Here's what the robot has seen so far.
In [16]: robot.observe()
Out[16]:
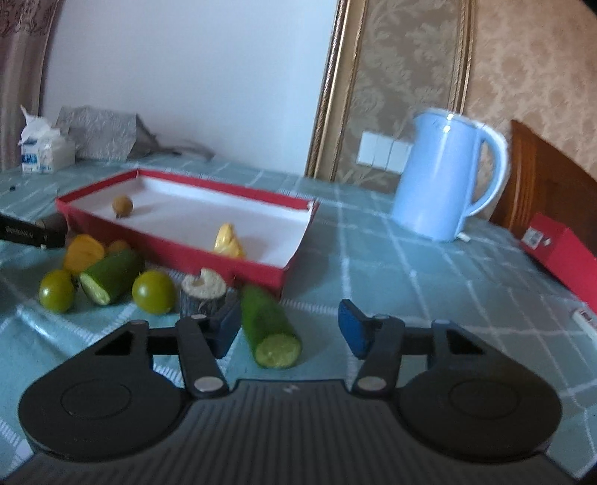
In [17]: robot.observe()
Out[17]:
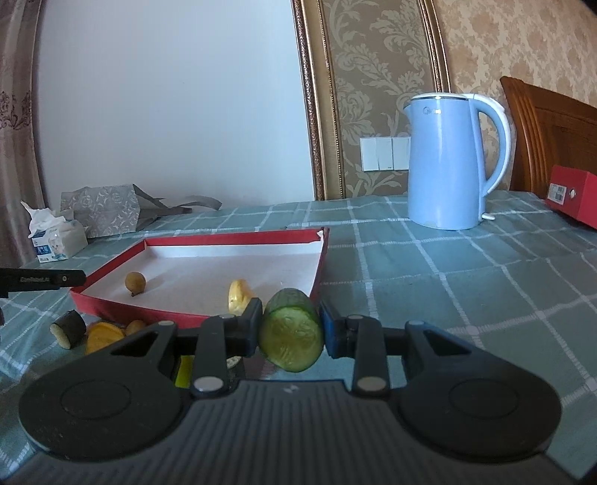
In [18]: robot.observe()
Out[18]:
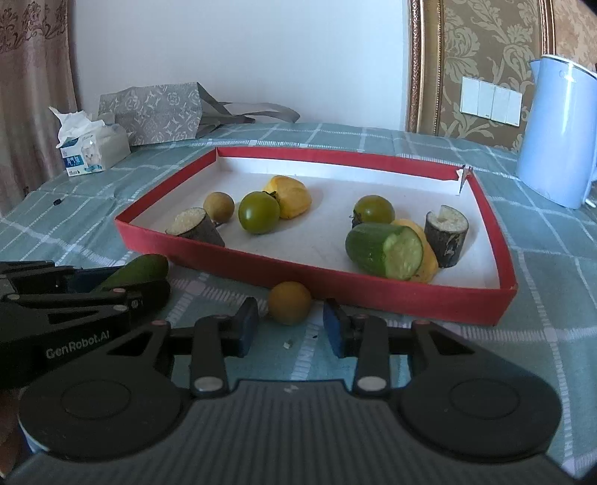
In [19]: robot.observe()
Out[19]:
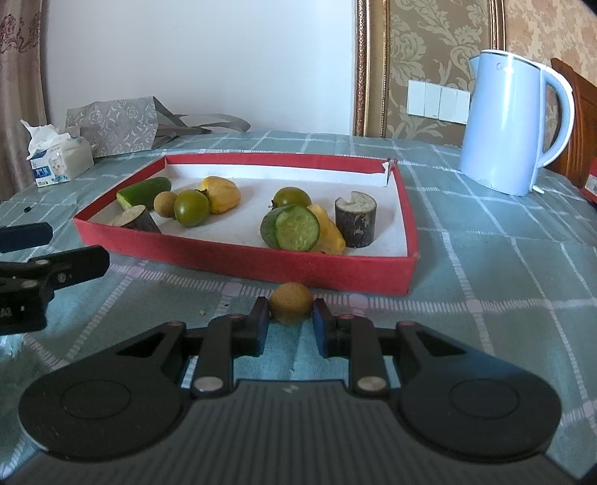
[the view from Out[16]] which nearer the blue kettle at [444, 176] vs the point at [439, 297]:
The point at [439, 297].
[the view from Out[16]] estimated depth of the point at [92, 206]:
33.3 cm.
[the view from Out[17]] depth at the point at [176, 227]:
61.5 cm.
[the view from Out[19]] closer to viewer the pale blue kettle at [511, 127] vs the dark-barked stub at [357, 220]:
The dark-barked stub.
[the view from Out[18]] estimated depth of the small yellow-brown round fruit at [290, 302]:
14.9 cm.
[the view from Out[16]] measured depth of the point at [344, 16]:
56.9 cm.
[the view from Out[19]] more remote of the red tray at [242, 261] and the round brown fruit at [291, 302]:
The red tray.
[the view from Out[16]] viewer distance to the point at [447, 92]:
63.1 cm.
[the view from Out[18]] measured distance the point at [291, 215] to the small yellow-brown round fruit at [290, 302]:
11.5 cm.
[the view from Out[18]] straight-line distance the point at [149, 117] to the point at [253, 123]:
23.8 cm.
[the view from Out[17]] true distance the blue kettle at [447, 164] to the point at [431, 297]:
25.9 cm.
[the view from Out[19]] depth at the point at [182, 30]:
62.3 cm.
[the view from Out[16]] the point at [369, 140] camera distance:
71.3 cm.
